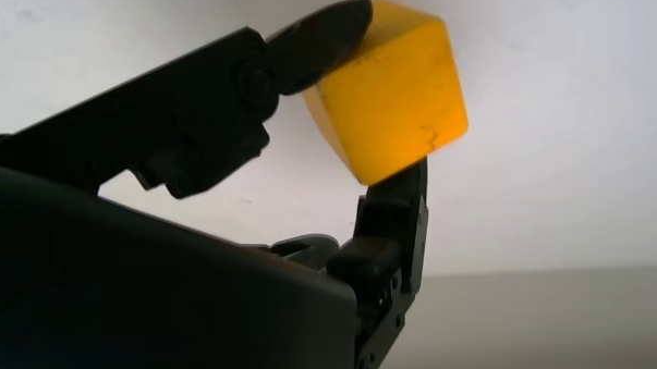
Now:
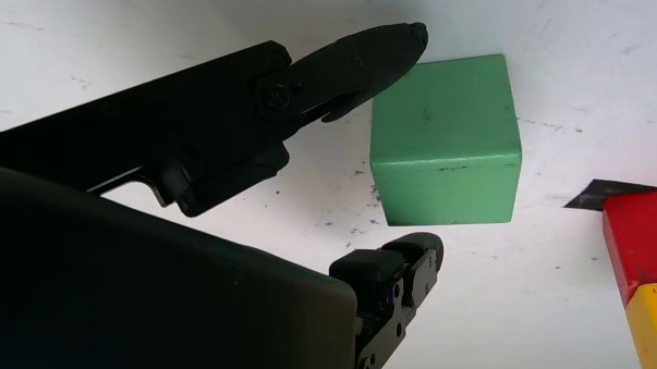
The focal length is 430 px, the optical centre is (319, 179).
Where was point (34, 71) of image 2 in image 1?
out of view
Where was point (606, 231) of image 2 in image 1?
out of view
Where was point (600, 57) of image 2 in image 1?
out of view
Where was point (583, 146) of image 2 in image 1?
out of view
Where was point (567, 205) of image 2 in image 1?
out of view
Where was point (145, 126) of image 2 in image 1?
on the gripper
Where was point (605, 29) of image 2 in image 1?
out of view
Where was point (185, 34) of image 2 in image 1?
out of view
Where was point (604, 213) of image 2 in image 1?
out of view
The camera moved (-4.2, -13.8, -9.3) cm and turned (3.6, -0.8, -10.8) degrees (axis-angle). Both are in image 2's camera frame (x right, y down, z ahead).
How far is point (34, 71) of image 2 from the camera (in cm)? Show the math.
In image 1: out of view, so can't triangulate
Estimated depth ≈ 19.1 cm
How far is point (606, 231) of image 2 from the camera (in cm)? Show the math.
In image 1: out of view, so can't triangulate
Estimated depth ≈ 23.8 cm
